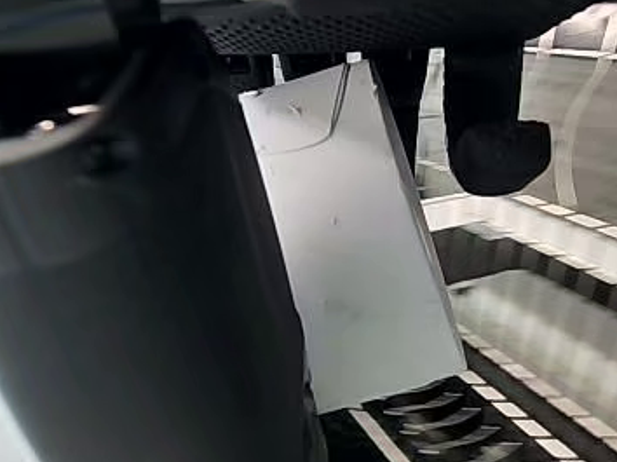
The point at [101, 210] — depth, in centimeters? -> 4.9 cm
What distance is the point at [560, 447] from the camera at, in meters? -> 0.375 m
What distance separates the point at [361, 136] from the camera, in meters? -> 0.109 m
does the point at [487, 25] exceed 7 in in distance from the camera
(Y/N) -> N
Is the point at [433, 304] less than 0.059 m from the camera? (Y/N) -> N
